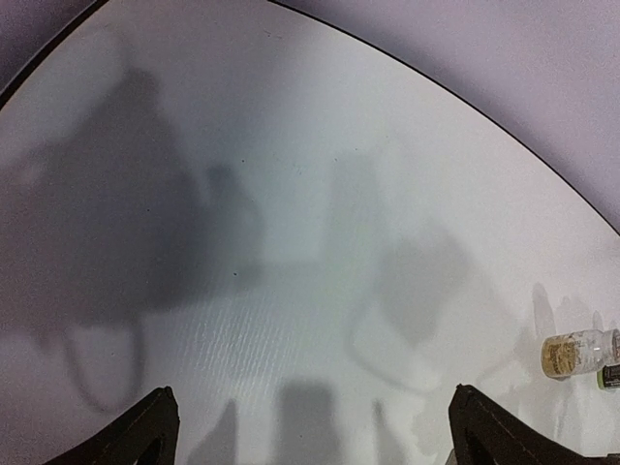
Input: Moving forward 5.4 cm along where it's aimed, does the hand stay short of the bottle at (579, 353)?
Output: yes
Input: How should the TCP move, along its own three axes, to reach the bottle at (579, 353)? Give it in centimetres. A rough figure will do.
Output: 29 cm right, 13 cm down, 12 cm forward
